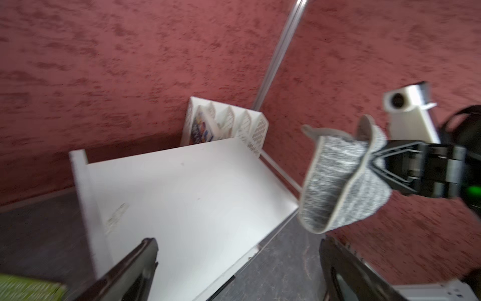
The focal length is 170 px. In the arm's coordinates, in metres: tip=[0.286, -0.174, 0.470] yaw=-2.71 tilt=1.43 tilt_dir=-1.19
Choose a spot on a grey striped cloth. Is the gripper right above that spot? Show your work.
Grey striped cloth: at (344, 182)
Where the gripper would land: below the image
Gap right in the image ≈ 0.138 m
Gap up in the image ≈ 0.096 m
Image right, in the arm's axes = (cos(yaw), sin(yaw)) = (cos(-2.71), sin(-2.71)) = (-0.908, -0.418)
Image up, in the arm's axes = (-sin(yaw), cos(yaw)) = (0.418, -0.908)
Move = gap right × image right + gap up × image up = 0.138 × (-0.908, -0.418) + 0.096 × (0.418, -0.908) = (-0.085, -0.145) m
Target = tip + move = (0.286, -0.174) + (-0.085, -0.145) = (0.201, -0.319) m
Length of the move = √((-0.085)² + (-0.145)²) = 0.168 m
Lined up (within 0.02 m)? 0.168 ≥ 0.02, so no
